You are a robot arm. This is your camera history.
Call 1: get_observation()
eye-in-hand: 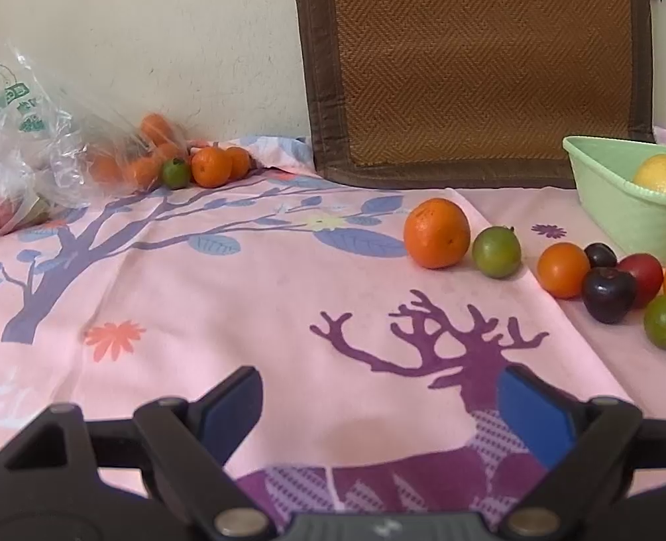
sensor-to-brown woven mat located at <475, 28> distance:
43.9cm.
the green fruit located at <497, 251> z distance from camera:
26.1cm.
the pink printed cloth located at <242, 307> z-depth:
25.1cm.
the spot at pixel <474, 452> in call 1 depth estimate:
16.4cm.
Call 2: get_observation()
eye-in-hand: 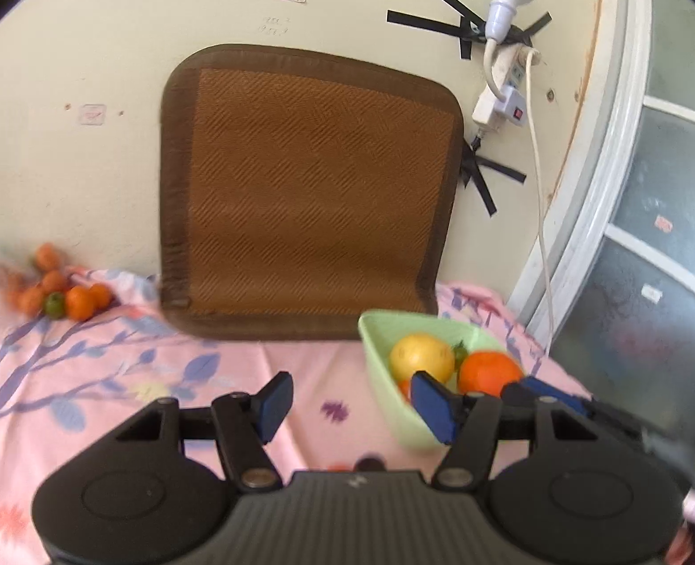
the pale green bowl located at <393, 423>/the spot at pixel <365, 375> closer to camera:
The pale green bowl located at <393, 423>.
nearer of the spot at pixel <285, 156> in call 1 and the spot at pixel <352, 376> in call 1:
The spot at pixel <352, 376> in call 1.
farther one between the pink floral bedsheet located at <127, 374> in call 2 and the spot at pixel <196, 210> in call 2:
The spot at pixel <196, 210> in call 2.
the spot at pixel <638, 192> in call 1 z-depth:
24.9cm.
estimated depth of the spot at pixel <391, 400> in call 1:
19.0cm.
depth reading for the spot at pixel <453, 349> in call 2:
38.4cm.
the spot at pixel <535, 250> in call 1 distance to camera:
30.1cm.
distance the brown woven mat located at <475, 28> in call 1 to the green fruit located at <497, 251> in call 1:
29.7cm.
